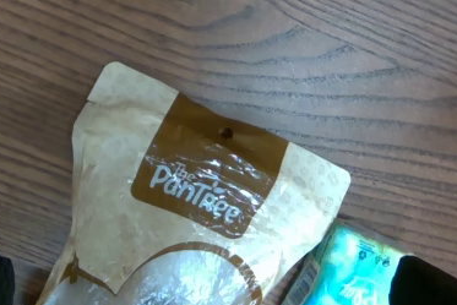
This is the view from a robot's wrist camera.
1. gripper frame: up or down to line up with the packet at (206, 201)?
Down.
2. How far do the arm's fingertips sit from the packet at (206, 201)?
123 mm.
